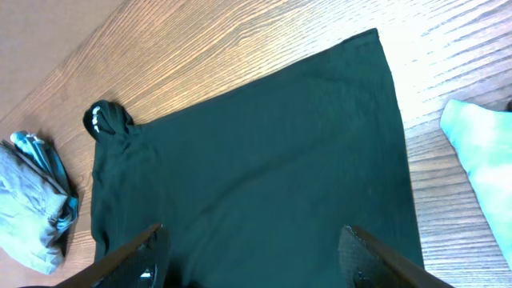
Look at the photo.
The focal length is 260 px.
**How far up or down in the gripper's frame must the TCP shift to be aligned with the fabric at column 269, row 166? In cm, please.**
9.9 cm down

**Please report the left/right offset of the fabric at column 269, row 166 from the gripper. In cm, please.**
1.9 cm right

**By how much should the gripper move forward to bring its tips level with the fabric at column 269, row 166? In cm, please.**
22.6 cm

